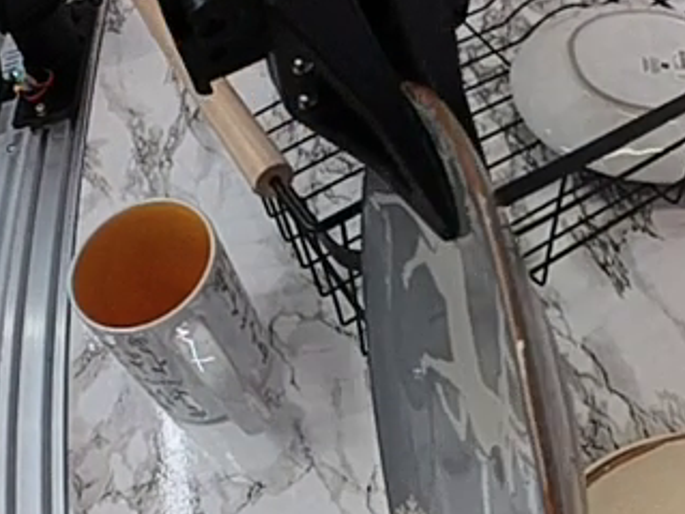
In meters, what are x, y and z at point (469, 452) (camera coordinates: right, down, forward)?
(0.037, 0.059, 0.216)

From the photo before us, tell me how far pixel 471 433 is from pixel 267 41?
128mm

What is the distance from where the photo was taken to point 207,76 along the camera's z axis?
22.2 cm

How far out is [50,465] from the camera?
46.0 centimetres

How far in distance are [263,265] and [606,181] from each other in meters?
0.254

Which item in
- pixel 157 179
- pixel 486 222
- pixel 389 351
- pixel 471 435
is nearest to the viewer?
pixel 486 222

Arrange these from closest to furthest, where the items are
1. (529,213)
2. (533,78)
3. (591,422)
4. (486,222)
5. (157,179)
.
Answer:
(486,222) → (591,422) → (529,213) → (533,78) → (157,179)

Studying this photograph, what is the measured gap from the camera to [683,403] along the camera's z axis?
40.7 centimetres

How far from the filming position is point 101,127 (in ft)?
2.119

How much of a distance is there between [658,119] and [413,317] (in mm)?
200

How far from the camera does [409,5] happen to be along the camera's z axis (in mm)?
188

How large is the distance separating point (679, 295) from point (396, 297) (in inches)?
10.93

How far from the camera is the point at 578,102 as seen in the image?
497 millimetres

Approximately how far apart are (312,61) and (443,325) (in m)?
0.089

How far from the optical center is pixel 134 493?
0.438 metres

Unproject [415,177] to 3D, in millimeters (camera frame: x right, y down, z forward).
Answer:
(19, -21, 193)

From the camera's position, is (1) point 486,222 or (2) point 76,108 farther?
(2) point 76,108

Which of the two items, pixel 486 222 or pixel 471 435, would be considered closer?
pixel 486 222

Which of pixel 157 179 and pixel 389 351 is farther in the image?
pixel 157 179

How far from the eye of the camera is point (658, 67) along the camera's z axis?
0.505 m

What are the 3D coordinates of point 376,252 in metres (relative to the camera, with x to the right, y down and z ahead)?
(0.012, -0.002, 0.268)

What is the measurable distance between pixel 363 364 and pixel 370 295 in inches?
7.36

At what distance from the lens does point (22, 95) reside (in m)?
0.667
